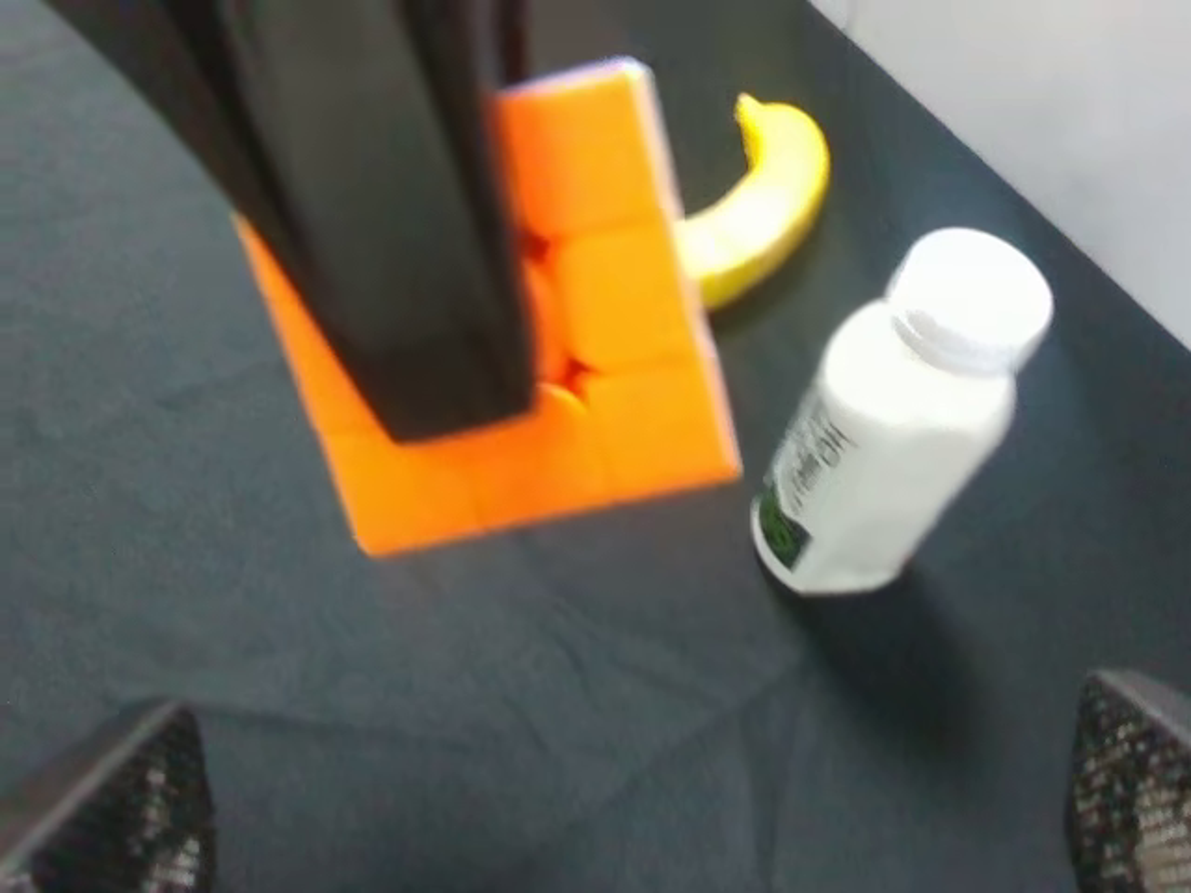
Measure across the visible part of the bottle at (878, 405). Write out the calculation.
Real size ~ 5.6 cm
Endpoints: (816, 375), (986, 459)
Size in pixels = sqrt((986 - 816)**2 + (459 - 375)**2) = 190 px
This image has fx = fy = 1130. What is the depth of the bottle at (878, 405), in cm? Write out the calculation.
Distance = focal length * real size / size in pixels = 1130 * 5.6 / 190 = 33.3 cm
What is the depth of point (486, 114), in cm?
11.7
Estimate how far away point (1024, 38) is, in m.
0.521
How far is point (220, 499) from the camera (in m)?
0.411
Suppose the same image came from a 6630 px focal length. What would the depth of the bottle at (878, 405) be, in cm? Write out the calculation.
Distance = focal length * real size / size in pixels = 6630 * 5.6 / 190 = 195.4 cm
